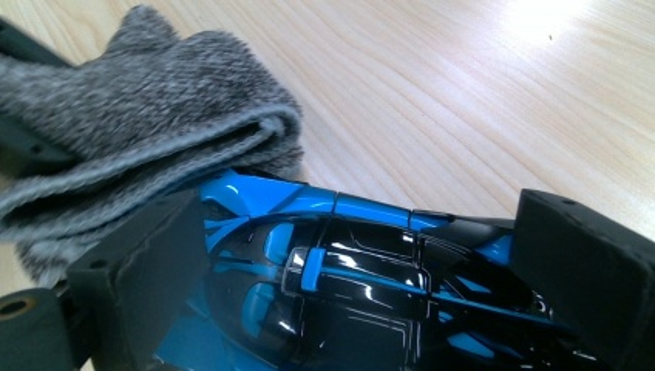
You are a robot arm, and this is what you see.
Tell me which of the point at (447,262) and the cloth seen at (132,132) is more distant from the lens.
The cloth seen at (132,132)
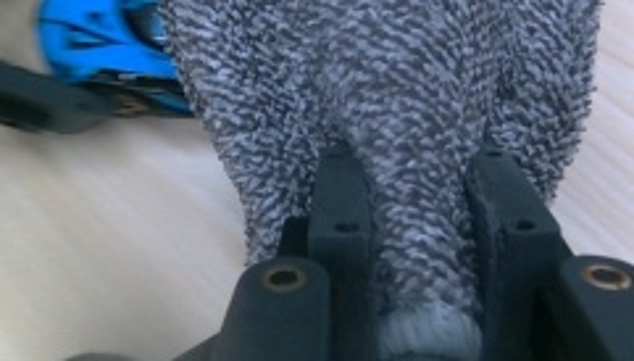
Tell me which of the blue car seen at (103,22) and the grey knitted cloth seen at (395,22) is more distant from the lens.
The blue car
